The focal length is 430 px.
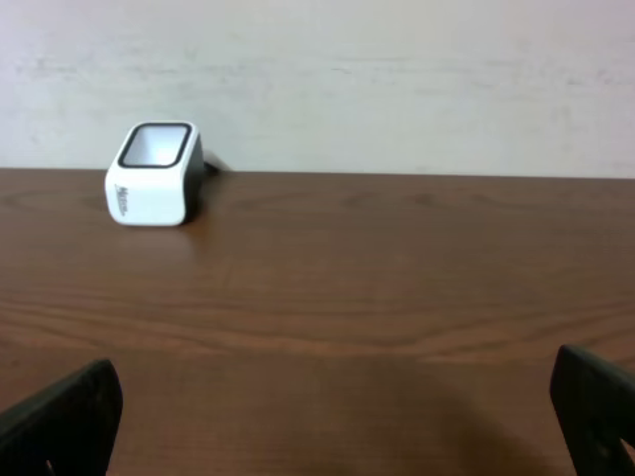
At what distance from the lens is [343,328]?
0.34 m

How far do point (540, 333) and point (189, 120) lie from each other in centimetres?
48.7

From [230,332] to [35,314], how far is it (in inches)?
6.72

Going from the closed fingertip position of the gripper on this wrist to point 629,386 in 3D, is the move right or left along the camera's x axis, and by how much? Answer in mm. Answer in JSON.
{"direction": "right", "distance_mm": 51}

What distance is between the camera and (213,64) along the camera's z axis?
540mm

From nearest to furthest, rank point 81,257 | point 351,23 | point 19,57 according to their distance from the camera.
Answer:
point 81,257 → point 351,23 → point 19,57

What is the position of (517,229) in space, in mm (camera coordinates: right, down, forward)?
(221, -10, 465)

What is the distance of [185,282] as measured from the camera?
0.40m

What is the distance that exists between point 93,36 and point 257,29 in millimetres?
208

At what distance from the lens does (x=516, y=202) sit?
0.52 metres

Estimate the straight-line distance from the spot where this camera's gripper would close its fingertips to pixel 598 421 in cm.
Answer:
5.3

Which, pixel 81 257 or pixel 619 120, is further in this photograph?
pixel 619 120

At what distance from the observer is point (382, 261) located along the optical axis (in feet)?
1.37

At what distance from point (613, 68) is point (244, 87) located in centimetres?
45.6

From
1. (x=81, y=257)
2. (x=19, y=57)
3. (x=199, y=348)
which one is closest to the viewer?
(x=199, y=348)

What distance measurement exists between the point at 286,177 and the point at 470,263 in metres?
0.28

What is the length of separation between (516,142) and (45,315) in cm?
56.6

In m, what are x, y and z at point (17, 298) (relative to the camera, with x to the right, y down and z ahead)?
(-0.265, 0.053, 0.383)

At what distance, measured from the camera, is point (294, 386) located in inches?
11.59

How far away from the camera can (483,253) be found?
42.6 centimetres

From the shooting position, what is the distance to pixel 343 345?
0.33 m

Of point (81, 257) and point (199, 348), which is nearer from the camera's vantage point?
point (199, 348)

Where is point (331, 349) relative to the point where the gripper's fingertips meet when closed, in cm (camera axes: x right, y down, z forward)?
(0.9, 5.0, 22.8)

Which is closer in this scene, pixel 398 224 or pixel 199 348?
pixel 199 348

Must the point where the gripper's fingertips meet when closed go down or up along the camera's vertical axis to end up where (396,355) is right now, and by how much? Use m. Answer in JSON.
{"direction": "down", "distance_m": 0.052}

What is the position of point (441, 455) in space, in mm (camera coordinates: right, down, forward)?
(73, 128, 249)

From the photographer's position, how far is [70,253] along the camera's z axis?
0.44 metres
